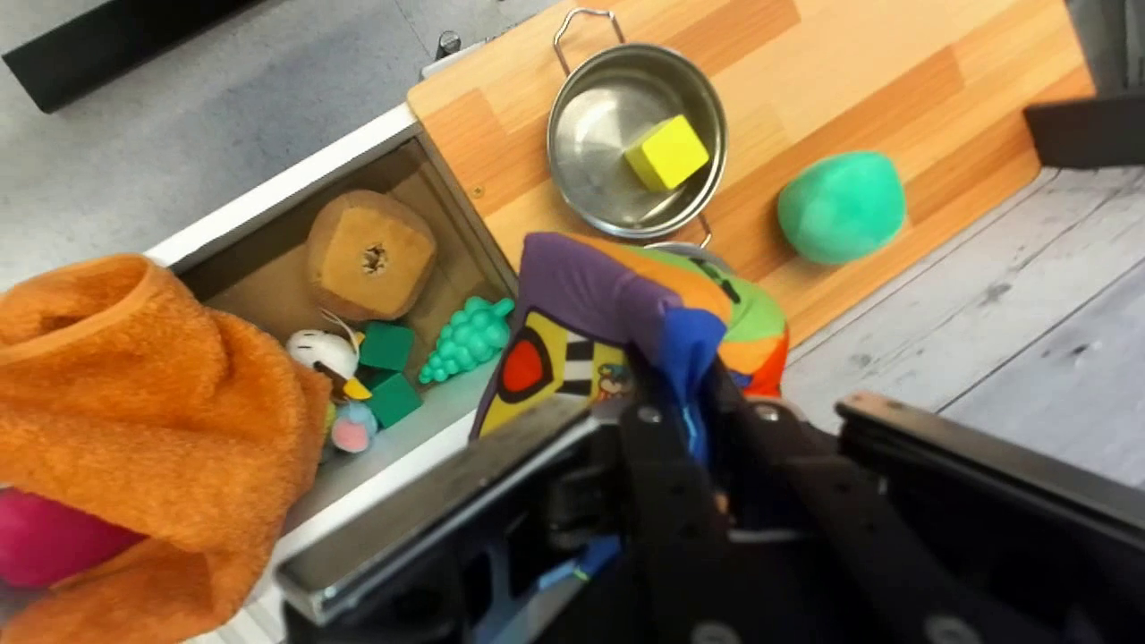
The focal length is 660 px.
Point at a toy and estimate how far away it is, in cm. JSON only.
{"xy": [475, 334], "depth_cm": 41.2}
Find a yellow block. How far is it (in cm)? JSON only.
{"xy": [665, 157], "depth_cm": 34.6}
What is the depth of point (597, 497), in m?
0.117
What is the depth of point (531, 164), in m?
0.361
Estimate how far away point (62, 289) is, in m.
0.304
